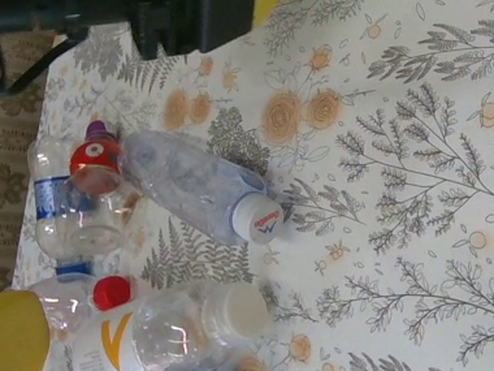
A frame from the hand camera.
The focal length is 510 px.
What's the horizontal offset of the red-cap bottle located at [113, 289] from the tool tip in this view, in millimetres? Leave out the unit. Use signs: + is right.
-167

What's the horizontal offset of the white cap located at [258, 216] from the tool tip in this view, in millimetres? Leave out the unit. Use signs: + is right.
-22

how far do I still have to push forward to be even with the white cap located at [258, 216]
Use millimetres. Leave out the unit.
207

Give the along-axis distance from the fingertip plane to the red-cap bottle located at [113, 289]. Use millimetres. Leave out the unit.
295

